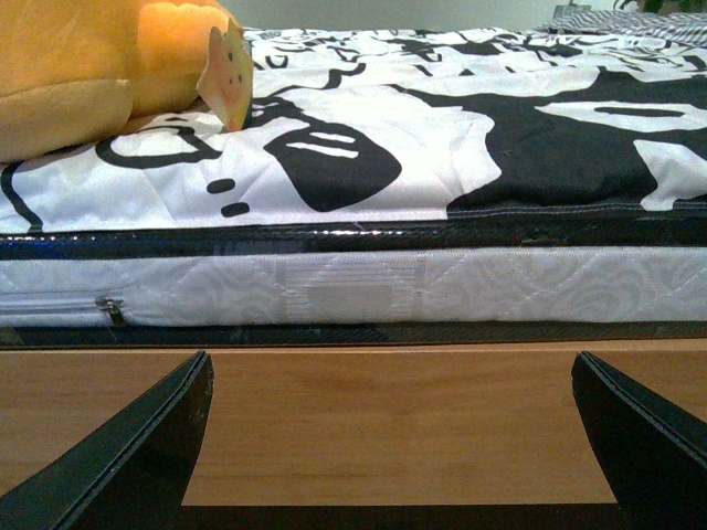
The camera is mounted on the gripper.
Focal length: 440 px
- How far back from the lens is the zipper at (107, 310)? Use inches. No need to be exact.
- Roughly 10 inches.
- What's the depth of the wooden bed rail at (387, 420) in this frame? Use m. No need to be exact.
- Roughly 0.27 metres.
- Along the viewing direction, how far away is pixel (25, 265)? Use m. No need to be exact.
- Roughly 0.25 metres.
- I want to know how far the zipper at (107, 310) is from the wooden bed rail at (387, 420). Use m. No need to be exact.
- Roughly 0.18 metres.
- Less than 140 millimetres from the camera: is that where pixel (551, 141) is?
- No.
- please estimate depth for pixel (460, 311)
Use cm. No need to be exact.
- Roughly 26 centimetres.
